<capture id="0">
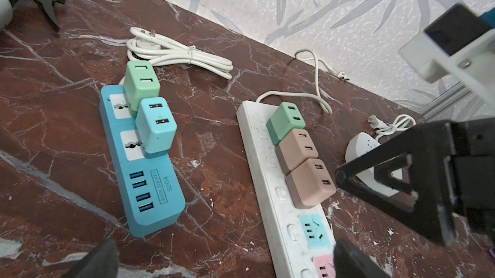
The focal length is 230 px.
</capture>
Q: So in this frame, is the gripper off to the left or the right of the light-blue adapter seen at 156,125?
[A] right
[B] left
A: A
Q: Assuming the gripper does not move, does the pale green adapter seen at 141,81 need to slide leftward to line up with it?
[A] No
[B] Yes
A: A
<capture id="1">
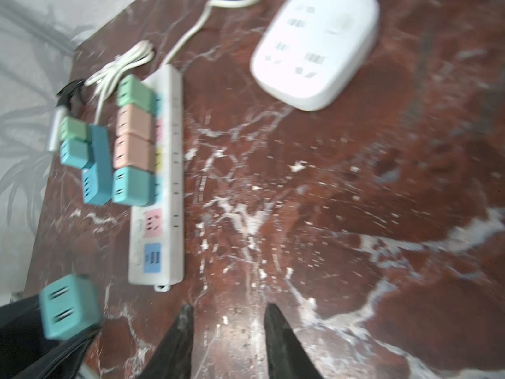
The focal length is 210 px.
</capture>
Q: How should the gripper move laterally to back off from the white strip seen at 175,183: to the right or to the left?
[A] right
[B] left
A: A
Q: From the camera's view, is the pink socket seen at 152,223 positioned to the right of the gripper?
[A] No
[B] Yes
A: A
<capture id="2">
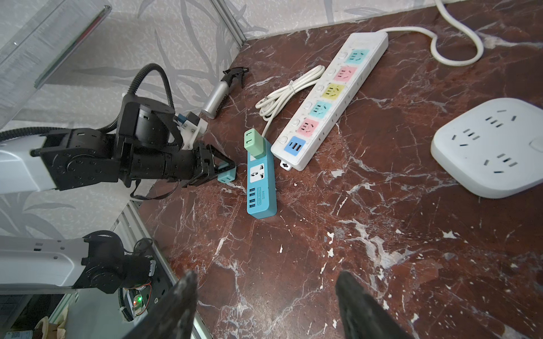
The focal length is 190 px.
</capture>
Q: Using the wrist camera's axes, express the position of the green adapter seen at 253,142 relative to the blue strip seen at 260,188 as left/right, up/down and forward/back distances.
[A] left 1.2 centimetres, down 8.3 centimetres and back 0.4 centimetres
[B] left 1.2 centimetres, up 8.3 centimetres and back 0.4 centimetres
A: B
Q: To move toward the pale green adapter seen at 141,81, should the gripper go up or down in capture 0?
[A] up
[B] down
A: A
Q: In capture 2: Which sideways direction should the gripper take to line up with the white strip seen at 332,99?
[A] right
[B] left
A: A
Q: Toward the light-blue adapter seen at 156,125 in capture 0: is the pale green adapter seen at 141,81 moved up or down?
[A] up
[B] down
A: B
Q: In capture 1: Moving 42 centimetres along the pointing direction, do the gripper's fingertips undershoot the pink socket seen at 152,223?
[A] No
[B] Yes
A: A
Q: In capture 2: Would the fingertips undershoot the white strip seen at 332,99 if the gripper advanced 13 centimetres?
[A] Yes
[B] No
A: A
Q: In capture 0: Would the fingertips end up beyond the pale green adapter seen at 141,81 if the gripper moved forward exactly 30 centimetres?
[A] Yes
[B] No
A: A
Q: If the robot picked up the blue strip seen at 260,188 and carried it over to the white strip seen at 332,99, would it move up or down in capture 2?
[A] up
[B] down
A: A
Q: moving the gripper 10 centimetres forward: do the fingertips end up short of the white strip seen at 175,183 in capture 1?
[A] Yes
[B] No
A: A
